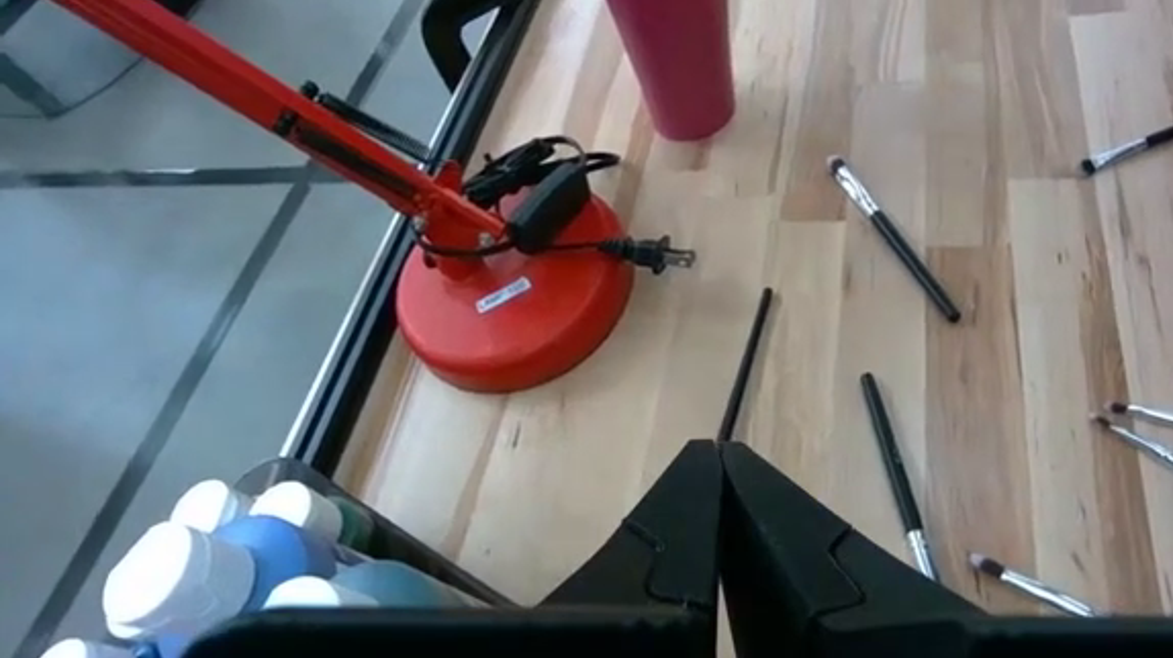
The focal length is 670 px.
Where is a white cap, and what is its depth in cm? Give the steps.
Pixel: (178, 585)
Endpoints: (178, 524), (178, 632)
Size in the image = 632 − 524 = 108 px
True size ≈ 2.8 cm
Distance = focal length × true size ÷ size in the image = 670 × 2.8 ÷ 108 = 17.4 cm
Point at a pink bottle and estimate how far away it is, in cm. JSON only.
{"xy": [675, 27], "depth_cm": 37.9}
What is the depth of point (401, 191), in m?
0.336
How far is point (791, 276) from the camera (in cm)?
37.6
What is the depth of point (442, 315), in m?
0.385
